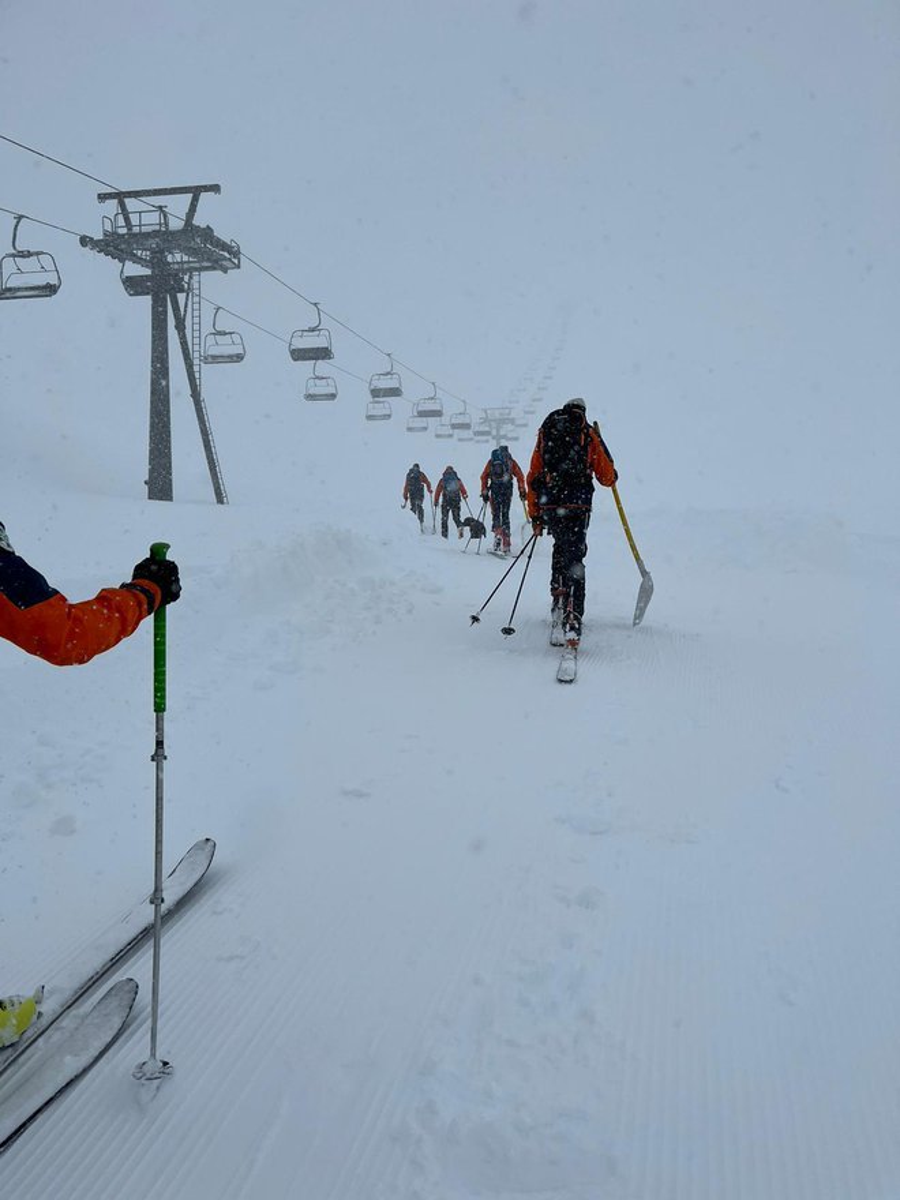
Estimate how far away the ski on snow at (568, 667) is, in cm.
673.4
